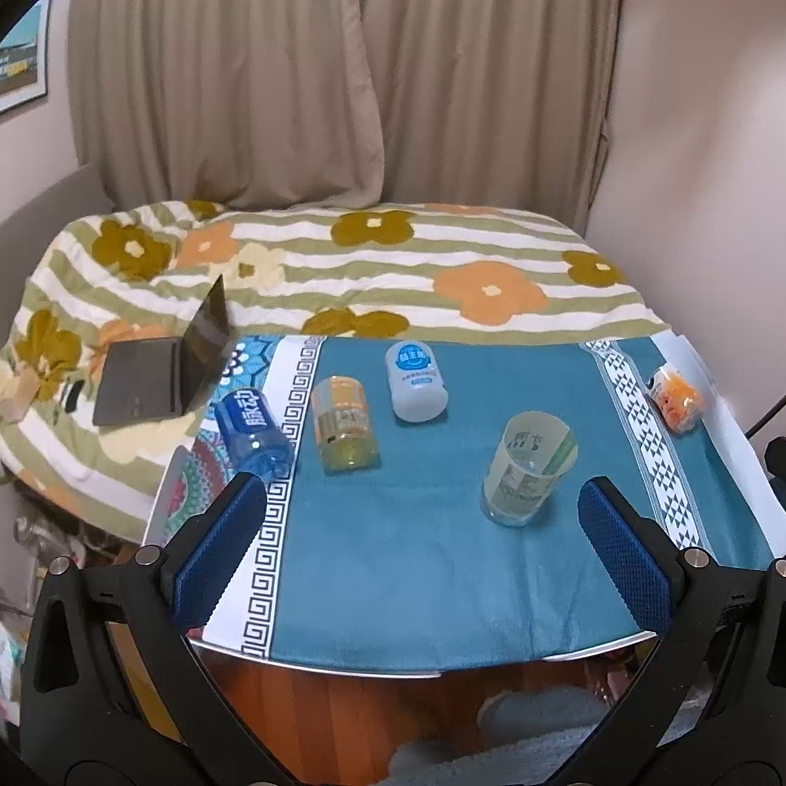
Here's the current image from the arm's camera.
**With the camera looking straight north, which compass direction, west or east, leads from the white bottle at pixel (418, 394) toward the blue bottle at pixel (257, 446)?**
West

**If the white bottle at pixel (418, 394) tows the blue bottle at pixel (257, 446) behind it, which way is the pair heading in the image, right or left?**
Right

